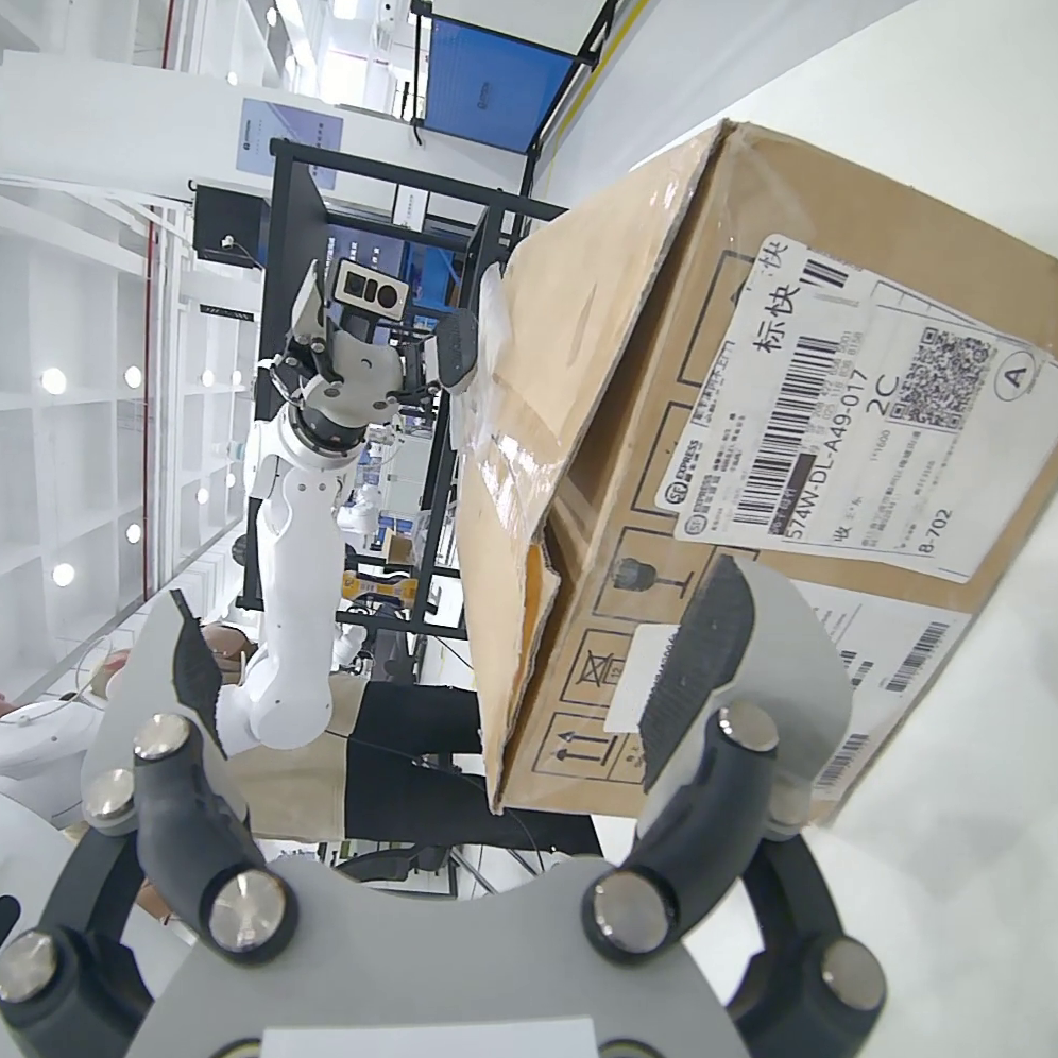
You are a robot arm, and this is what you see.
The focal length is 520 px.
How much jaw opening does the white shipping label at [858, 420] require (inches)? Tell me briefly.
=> Close to 3.2 inches.
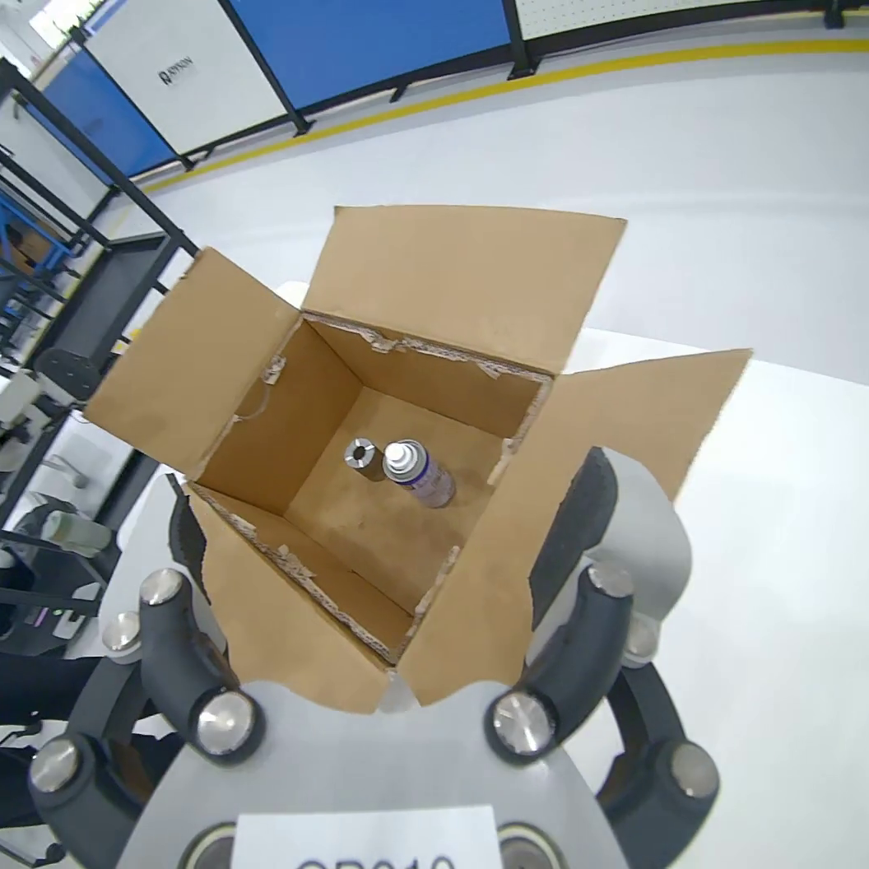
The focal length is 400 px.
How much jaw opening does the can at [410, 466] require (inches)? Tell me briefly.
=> Close to 1.5 inches.
